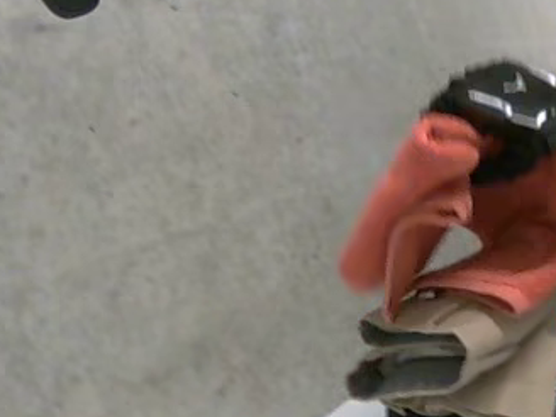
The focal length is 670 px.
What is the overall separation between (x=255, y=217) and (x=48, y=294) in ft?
1.012

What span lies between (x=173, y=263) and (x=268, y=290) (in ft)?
0.512

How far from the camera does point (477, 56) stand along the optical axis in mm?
1523

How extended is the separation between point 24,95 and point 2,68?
3.4cm

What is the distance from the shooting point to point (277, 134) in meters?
0.981

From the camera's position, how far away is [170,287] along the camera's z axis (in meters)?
0.800

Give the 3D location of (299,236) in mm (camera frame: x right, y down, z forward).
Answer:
(32, 40, 974)

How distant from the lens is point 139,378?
2.456 ft

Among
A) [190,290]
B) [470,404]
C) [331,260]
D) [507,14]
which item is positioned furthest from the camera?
[507,14]

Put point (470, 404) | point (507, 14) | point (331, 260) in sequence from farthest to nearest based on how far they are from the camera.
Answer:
1. point (507, 14)
2. point (331, 260)
3. point (470, 404)

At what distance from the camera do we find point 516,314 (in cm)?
53.1

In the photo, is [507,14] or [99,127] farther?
[507,14]

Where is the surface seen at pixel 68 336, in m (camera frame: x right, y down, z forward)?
(-0.210, 0.128, 0.700)

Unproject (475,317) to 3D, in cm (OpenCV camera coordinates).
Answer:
(16.2, 8.9, 54.0)

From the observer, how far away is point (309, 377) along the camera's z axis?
933 mm

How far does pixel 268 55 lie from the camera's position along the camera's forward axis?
1.004 metres

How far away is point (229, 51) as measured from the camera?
945 mm

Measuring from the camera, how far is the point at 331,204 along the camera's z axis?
1038mm

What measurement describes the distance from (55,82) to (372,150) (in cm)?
57.4

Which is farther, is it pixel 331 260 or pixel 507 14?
pixel 507 14

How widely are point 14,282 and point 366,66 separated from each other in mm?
737

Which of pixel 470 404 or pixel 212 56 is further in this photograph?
pixel 212 56

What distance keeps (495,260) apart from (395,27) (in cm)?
82.8
